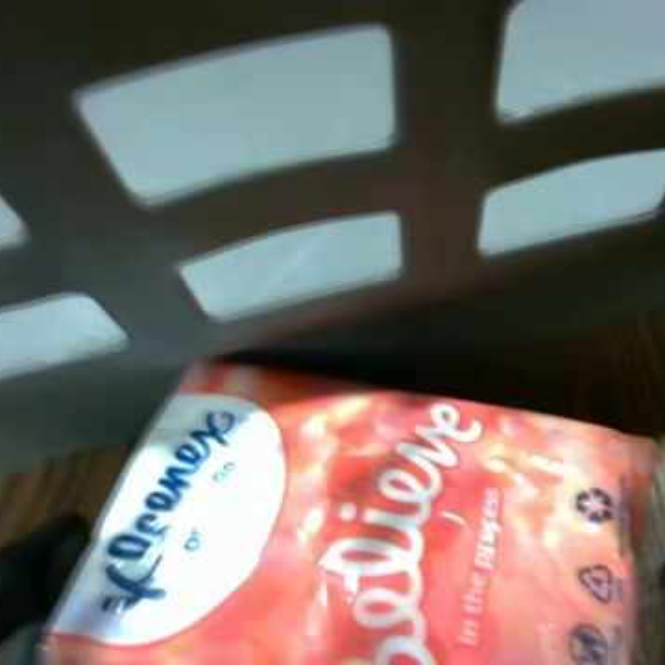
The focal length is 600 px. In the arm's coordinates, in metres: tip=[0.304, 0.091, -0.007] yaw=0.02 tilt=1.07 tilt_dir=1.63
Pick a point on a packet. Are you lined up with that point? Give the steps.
Packet: pixel (355, 525)
Spot straight below the gripper: (381, 546)
Gap right in the picture ≈ -0.002 m
Gap up in the picture ≈ -0.002 m
Picture right, in the arm's axes = (cos(yaw), sin(yaw)) = (cos(0.02), sin(0.02)) = (1.000, 0.020)
Picture up, in the arm's axes = (-sin(yaw), cos(yaw)) = (-0.020, 1.000)
Move = gap right × picture right + gap up × picture up = -0.002 × (1.000, 0.020) + (-0.002) × (-0.020, 1.000) = (-0.002, -0.002) m
New position = tip + move = (0.304, 0.091) + (-0.002, -0.002) = (0.302, 0.089) m
Distance to move = √((-0.002)² + (-0.002)²) = 0.003 m
Lined up (within 0.02 m)? 0.003 < 0.02, so yes
